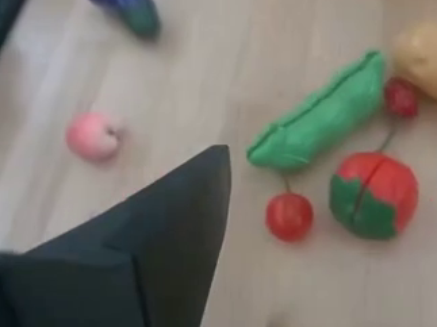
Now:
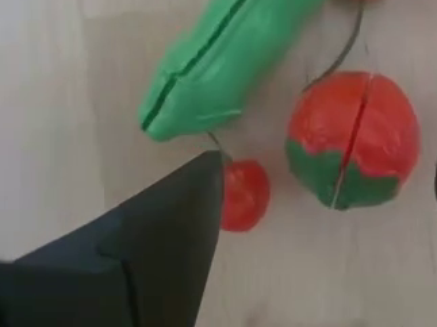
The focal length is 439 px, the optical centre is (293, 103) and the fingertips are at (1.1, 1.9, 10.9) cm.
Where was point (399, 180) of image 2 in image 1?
[400, 219]
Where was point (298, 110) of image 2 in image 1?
[342, 162]
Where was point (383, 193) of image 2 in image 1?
[388, 220]
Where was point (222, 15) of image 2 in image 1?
[312, 102]
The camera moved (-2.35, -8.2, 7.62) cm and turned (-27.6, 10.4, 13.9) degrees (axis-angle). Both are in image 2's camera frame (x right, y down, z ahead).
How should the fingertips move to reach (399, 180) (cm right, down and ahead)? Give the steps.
In image 1: (400, 219)
Lens distortion: small
With the camera's turn undone = (400, 219) rotated by (27.6, -10.4, -13.9) degrees = (316, -14)
Parallax in y = -14 - 180 = -194 px
Pixels from centre = -14 - 103 = -117 px
Depth = (focal length · move down - pixels from centre · move ahead) / parallax = (439 · (-8.2) - (-117) · 7.62) / (-194) = (-3599.8 - (-891.54)) / (-194) = -2708.26 / (-194) = 14.0 cm
Right of the camera = (x - centre x) · depth / focal length = (399 - 293) · 14.0 / 439 = 3.4 cm
Down from the camera = (y - centre y) · depth / focal length = (180 - 103) · 14.0 / 439 = 2.5 cm
Offset = (right, down, depth) - fingertips = (3.4, 2.5, 14.0) - (1.1, 1.9, 10.9) = (2.3, 0.6, 3.1) cm
Would closing now pinch that exact spot? no
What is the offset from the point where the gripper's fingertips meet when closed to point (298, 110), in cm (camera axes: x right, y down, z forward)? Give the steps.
In image 1: (342, 162)
Lens distortion: small
With the camera's turn undone = (342, 162) rotated by (27.6, -10.4, -13.9) degrees = (248, -59)
Parallax in y = -59 - 110 = -169 px
Pixels from centre = -59 - 103 = -162 px
Depth = (focal length · move down - pixels from centre · move ahead) / parallax = (439 · (-8.2) - (-162) · 7.62) / (-169) = (-3599.8 - (-1234.44)) / (-169) = -2365.36 / (-169) = 14.0 cm
Right of the camera = (x - centre x) · depth / focal length = (298 - 293) · 14.0 / 439 = 0.2 cm
Down from the camera = (y - centre y) · depth / focal length = (110 - 103) · 14.0 / 439 = 0.2 cm
Offset = (right, down, depth) - fingertips = (0.2, 0.2, 14.0) - (1.1, 1.9, 10.9) = (-0.9, -1.7, 3.1) cm
Would closing now pinch that exact spot? no
